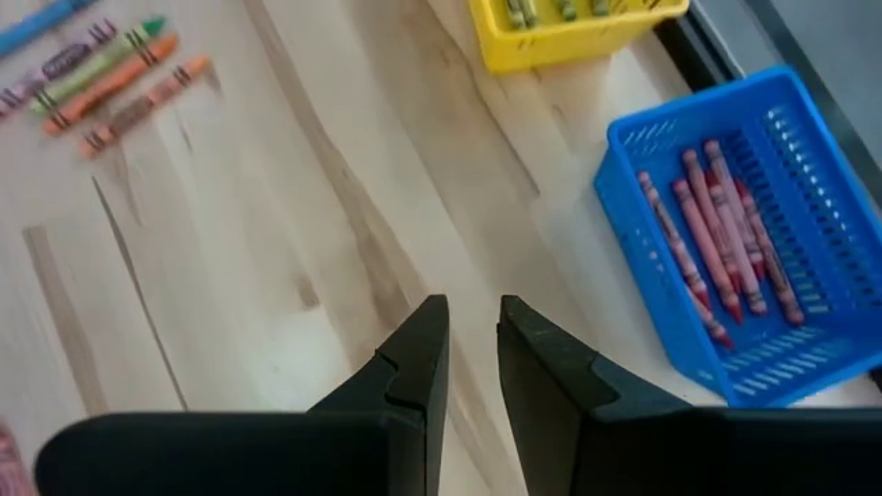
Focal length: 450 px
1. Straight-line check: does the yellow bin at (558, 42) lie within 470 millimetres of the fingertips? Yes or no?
Yes.
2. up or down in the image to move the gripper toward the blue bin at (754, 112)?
Up.
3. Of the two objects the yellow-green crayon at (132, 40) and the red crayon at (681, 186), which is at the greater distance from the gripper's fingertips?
The yellow-green crayon.
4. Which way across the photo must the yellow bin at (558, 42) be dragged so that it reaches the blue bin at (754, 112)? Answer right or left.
Right.
